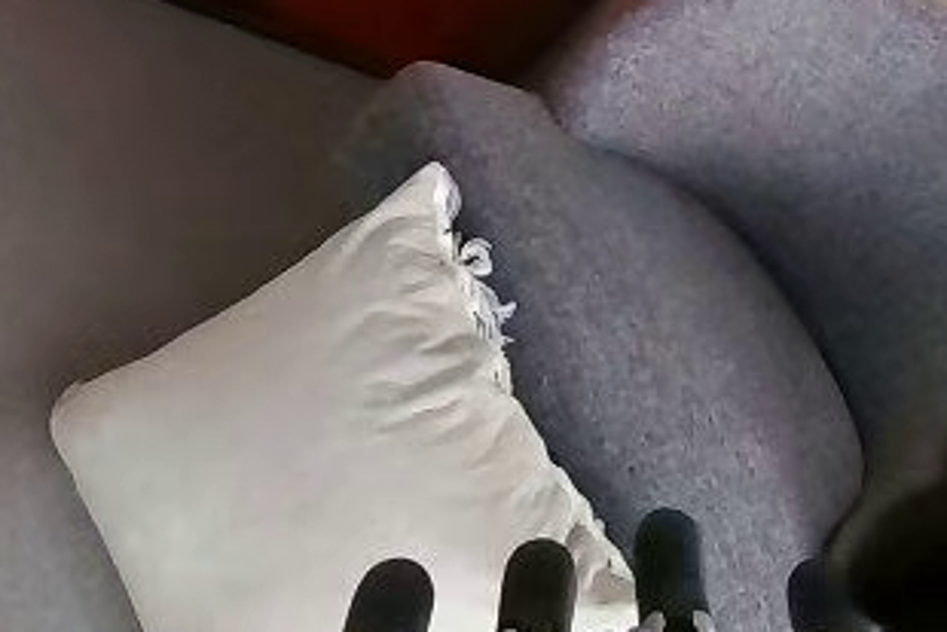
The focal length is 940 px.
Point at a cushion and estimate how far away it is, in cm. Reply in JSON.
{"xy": [334, 428], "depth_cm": 68.2}
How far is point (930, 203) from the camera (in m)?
1.221
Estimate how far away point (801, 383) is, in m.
1.106
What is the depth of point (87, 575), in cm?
79.5
